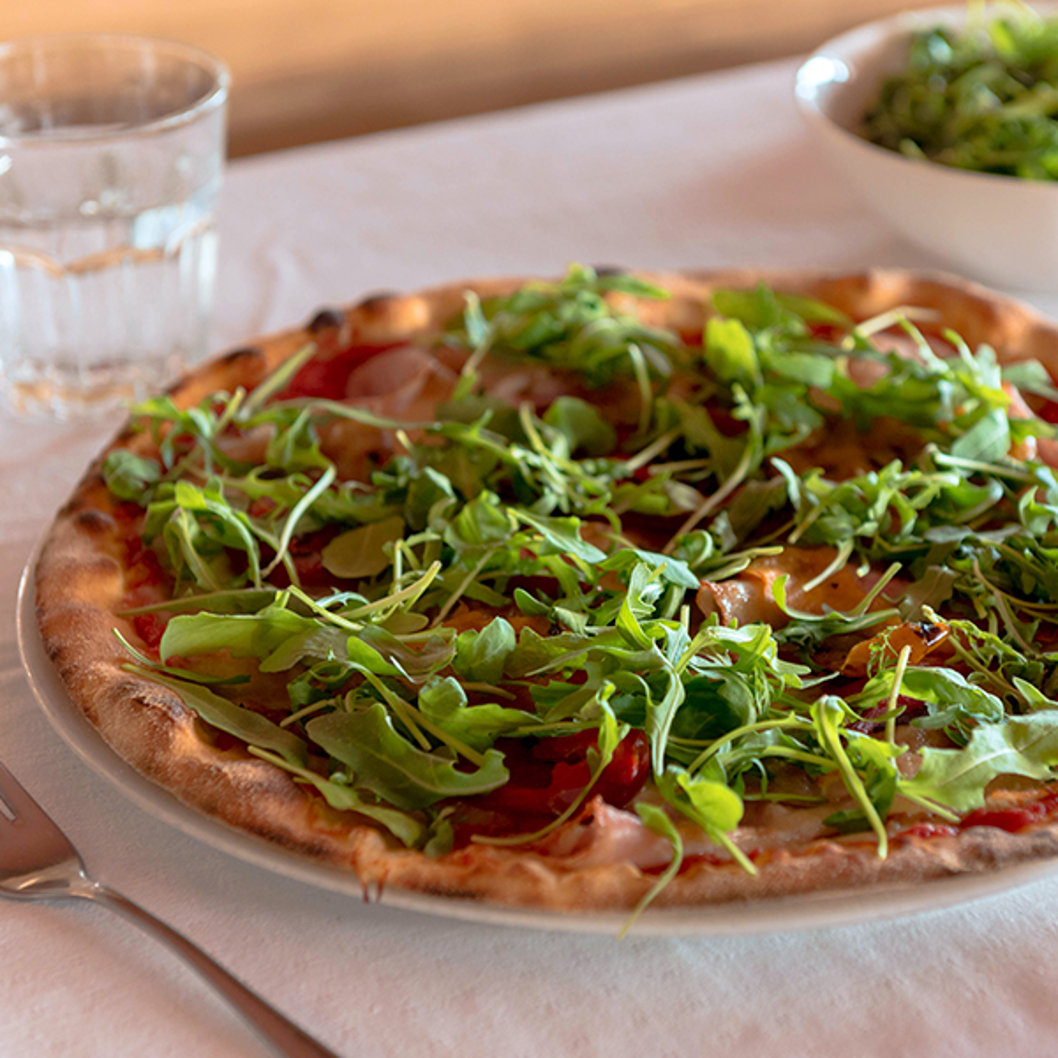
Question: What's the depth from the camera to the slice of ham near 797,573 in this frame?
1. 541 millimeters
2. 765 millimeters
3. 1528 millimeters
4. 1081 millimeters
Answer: 1

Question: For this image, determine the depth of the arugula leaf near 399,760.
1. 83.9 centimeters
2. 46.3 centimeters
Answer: 2

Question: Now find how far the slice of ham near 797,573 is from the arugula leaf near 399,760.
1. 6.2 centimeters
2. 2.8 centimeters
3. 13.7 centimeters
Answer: 3

